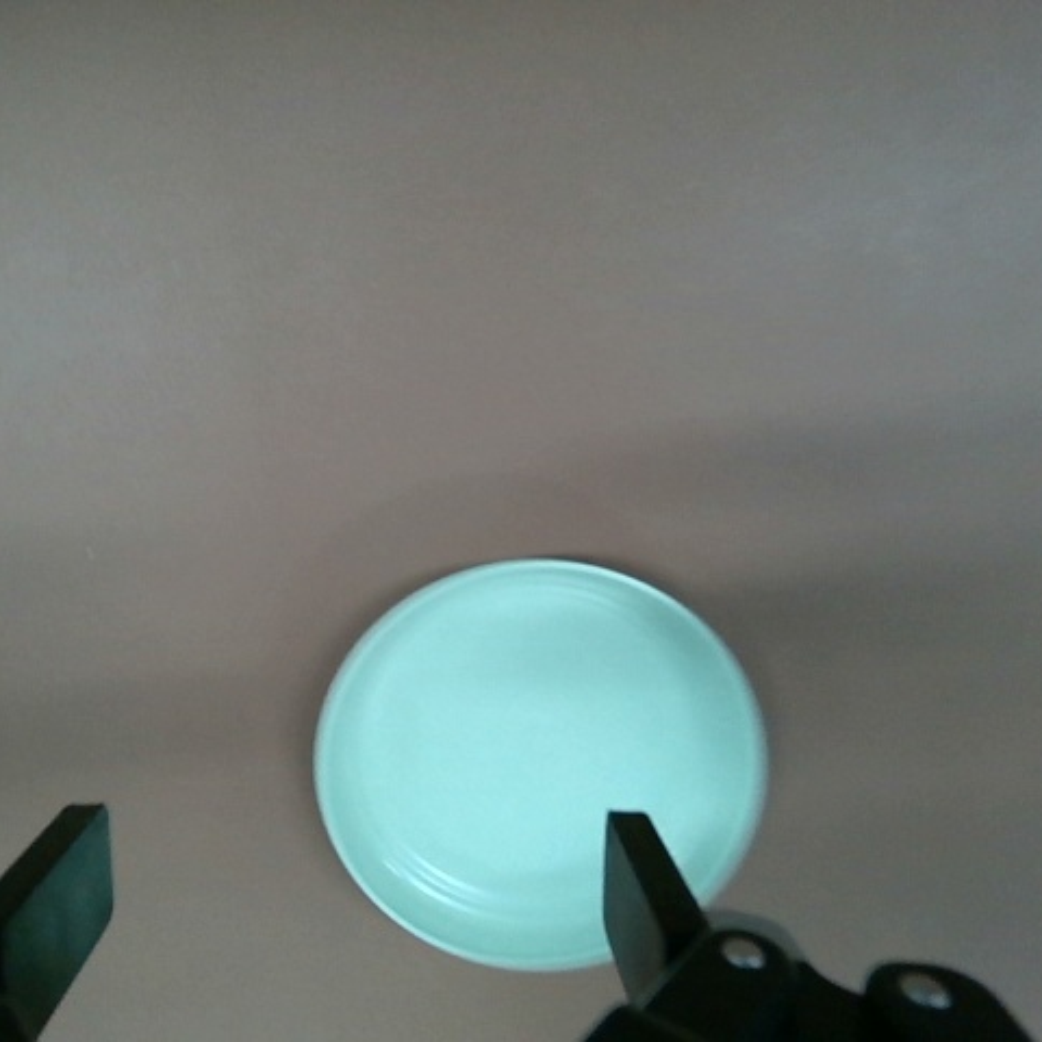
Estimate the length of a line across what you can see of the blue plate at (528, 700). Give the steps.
True size ≈ 19.8 cm
Edges: (351, 870), (726, 648)
Size in the image = √((726 − 351)² + (870 − 648)²) = 436 px
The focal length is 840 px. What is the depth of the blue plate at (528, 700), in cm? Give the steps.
Distance from the camera = focal length × true size ÷ size in the image = 840 × 19.8 ÷ 436 = 38.1 cm
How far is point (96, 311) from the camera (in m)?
0.37
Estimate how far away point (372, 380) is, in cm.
36.9
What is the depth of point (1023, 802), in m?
0.40
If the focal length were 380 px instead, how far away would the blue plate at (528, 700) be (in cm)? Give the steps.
Distance from the camera = focal length × true size ÷ size in the image = 380 × 19.8 ÷ 436 = 17.3 cm
